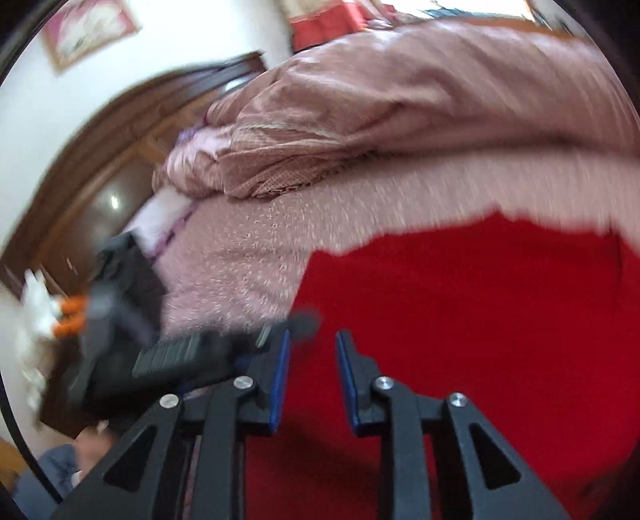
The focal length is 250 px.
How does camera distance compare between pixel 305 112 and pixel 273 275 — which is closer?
pixel 273 275

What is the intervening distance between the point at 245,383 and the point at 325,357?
0.279 feet

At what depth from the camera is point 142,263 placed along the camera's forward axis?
0.131m

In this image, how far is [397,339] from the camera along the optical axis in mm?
144

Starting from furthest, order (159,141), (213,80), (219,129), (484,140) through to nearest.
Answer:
(213,80) → (159,141) → (219,129) → (484,140)

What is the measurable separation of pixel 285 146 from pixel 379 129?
148 mm

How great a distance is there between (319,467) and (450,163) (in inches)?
13.52

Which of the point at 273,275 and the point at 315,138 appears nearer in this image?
the point at 273,275

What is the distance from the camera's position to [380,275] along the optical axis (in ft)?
0.574

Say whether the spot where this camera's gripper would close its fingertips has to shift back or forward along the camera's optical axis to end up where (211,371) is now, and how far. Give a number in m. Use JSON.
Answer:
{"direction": "back", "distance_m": 0.024}

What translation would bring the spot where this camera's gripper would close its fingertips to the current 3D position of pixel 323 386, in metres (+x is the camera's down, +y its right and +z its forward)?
(0.032, 0.007, 0.008)

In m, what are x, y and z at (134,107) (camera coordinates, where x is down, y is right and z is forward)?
(-0.823, -0.870, 0.758)

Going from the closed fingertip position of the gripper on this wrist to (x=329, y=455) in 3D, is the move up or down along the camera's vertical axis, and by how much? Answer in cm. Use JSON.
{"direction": "down", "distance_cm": 6.5}

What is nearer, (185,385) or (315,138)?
(185,385)

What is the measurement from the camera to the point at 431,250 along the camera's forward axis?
0.178 metres

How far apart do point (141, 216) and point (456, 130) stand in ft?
2.845

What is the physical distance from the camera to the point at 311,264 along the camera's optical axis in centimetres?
22.5

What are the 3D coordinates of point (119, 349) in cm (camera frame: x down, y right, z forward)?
(4.1, -10.3, 9.7)

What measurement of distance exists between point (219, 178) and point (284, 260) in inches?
15.62

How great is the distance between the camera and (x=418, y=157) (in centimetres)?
29.4

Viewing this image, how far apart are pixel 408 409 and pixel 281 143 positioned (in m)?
0.399

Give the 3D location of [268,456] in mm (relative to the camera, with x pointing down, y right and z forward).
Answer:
(117, -27, 123)

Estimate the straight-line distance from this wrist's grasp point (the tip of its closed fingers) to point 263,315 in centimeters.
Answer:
12.1

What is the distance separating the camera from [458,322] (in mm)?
130

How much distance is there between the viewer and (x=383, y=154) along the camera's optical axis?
32.4cm

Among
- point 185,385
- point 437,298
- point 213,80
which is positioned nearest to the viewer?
point 185,385

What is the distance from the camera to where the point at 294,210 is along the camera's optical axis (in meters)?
0.348
